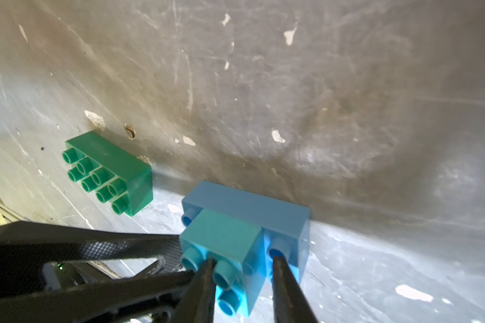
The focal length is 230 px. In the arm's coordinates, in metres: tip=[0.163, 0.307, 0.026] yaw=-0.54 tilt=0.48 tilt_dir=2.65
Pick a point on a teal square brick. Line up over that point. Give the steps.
Teal square brick: pixel (217, 236)
Spot straight below the gripper: (240, 270)
Gap right in the picture: about -0.010 m
Gap up in the picture: about 0.014 m
Picture right, in the arm's axes = (cos(yaw), sin(yaw)) = (cos(-0.54), sin(-0.54)) = (0.858, -0.514)
Picture up, in the arm's axes = (-sin(yaw), cos(yaw)) = (0.514, 0.858)
Move = gap right * picture right + gap up * picture up = -0.010 * (0.858, -0.514) + 0.014 * (0.514, 0.858) = (-0.001, 0.017) m
New position = tip + move = (0.163, 0.307) + (-0.001, 0.017) = (0.162, 0.324) m
Length of the move = sqrt((-0.001)^2 + 0.017^2) = 0.017 m
Lined up before moving (within 0.02 m)? 0.017 < 0.02, so yes
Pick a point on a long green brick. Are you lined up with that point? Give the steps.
Long green brick: pixel (108, 170)
Spot straight below the gripper: (240, 270)
Gap right in the picture: about -0.099 m
Gap up in the picture: about 0.007 m
Picture right, in the arm's axes = (cos(yaw), sin(yaw)) = (cos(-0.54), sin(-0.54)) = (0.858, -0.514)
Picture up, in the arm's axes = (-sin(yaw), cos(yaw)) = (0.514, 0.858)
Move = gap right * picture right + gap up * picture up = -0.099 * (0.858, -0.514) + 0.007 * (0.514, 0.858) = (-0.081, 0.057) m
New position = tip + move = (0.163, 0.307) + (-0.081, 0.057) = (0.082, 0.364) m
Length of the move = sqrt((-0.081)^2 + 0.057^2) = 0.099 m
Lined up (within 0.02 m)? 0.099 >= 0.02, so no
